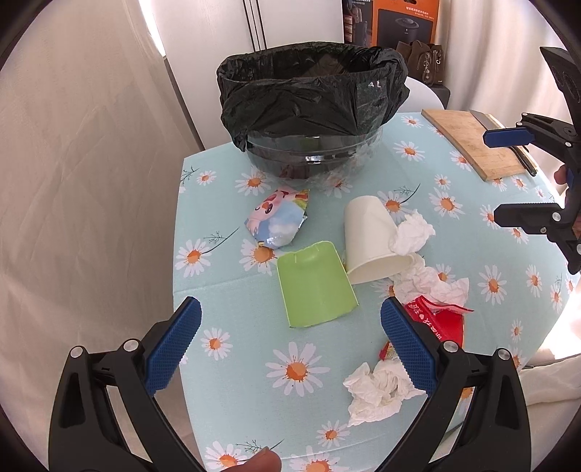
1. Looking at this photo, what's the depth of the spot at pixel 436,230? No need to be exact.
about 11 inches
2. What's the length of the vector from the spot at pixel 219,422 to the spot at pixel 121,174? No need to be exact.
about 24 inches
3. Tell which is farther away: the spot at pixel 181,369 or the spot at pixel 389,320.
the spot at pixel 181,369
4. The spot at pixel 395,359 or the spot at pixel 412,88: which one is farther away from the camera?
the spot at pixel 412,88
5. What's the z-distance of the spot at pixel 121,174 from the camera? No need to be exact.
about 18 inches
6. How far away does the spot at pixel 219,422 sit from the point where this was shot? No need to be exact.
about 7 inches
